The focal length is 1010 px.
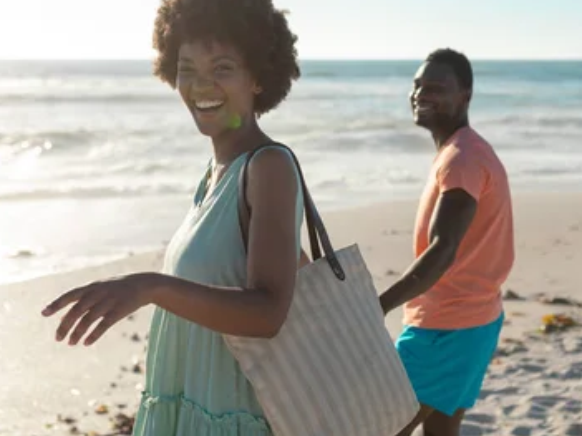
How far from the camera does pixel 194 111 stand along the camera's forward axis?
6.95 feet

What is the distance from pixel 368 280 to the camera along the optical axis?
2062mm

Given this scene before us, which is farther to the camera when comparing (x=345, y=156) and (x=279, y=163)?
(x=345, y=156)

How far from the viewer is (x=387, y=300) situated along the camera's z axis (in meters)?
2.86

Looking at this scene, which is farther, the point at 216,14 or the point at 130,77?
the point at 130,77

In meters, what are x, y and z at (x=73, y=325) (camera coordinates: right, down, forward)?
(-0.34, 0.17, 1.62)

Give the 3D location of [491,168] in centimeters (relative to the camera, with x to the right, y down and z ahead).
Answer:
(65, -16, 326)

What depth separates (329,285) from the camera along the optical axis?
195 centimetres

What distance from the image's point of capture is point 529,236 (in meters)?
10.6

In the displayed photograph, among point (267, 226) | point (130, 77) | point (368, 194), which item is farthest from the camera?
point (130, 77)

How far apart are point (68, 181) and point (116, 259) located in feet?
22.5

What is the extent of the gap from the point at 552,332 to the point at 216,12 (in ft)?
18.1

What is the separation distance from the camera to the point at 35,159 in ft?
66.1

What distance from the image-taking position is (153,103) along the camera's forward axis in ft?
118

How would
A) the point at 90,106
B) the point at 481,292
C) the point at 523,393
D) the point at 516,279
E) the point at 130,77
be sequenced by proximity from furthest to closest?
the point at 130,77, the point at 90,106, the point at 516,279, the point at 523,393, the point at 481,292

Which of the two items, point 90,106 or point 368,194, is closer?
point 368,194

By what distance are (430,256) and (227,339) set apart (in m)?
1.27

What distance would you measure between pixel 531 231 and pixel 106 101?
28.6 meters

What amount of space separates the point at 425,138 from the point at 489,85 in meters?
36.9

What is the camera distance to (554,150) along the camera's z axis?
72.3 feet

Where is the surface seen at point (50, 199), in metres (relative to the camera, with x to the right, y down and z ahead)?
(-3.27, -0.25, 13.96)

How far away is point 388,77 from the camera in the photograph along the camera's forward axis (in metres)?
70.8

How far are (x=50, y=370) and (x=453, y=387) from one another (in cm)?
374
